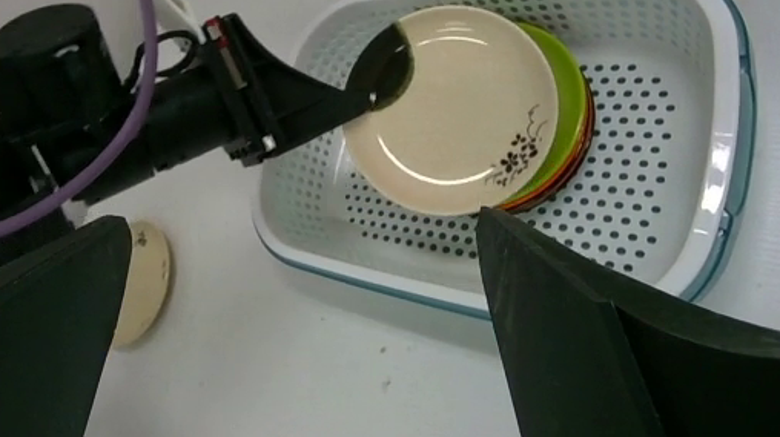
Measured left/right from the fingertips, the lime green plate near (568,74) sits 7.1 in right.
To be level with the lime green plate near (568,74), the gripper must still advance 9.2 in.
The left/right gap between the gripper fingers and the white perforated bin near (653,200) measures 9.0 in right.
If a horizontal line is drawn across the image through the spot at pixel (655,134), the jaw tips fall below it.
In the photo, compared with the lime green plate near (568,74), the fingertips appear lower.
